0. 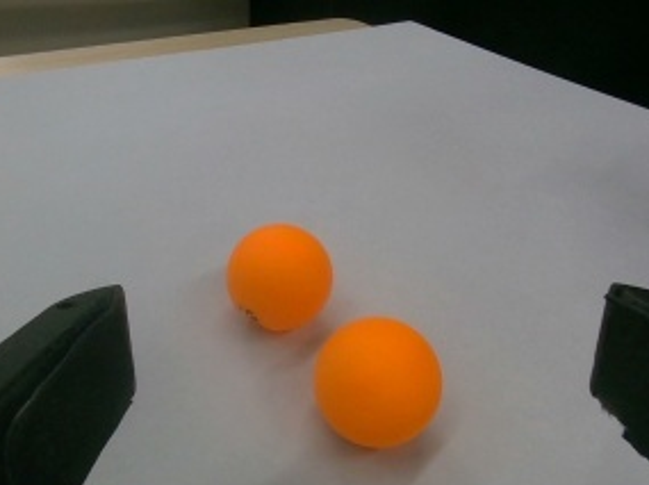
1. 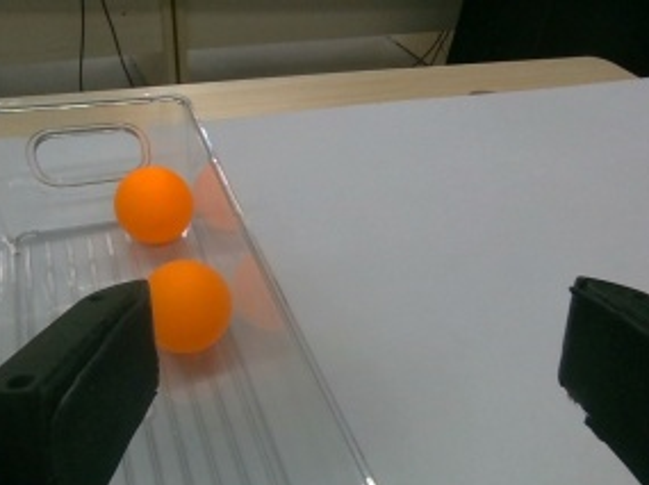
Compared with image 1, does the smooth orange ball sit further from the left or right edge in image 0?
left

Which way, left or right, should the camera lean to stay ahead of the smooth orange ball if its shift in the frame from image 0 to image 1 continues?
left

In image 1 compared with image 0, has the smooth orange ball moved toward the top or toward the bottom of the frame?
toward the top

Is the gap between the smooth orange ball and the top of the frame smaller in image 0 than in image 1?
no

